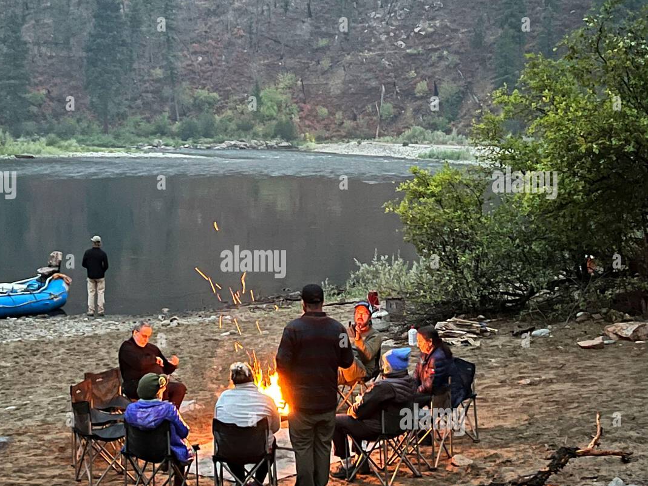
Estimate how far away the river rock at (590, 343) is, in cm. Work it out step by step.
Opposite edges: (578, 346), (603, 341)
Physical size: about 30.5 cm
Apparent size = sqrt((603 - 578)^2 + (346 - 341)^2) = 25 px
Focal length: about 990 px
Depth = focal length * physical size / apparent size = 990 * 30.5 / 25 = 1207.8 cm
